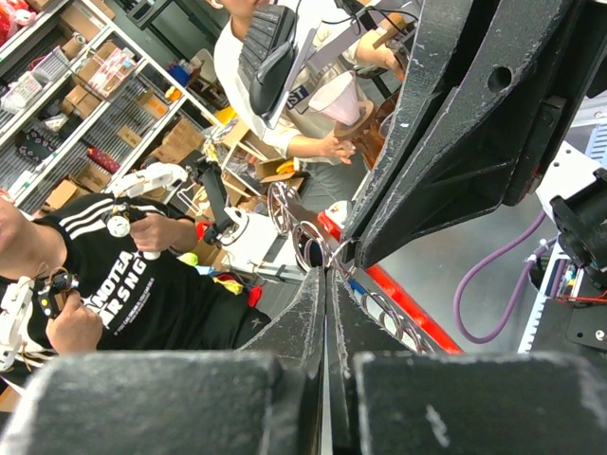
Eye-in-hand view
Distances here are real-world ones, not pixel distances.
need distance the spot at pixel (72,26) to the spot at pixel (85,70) 41.8 centimeters
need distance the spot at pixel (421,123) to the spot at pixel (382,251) 5.0 centimeters
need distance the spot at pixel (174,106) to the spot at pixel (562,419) 375.4 centimeters
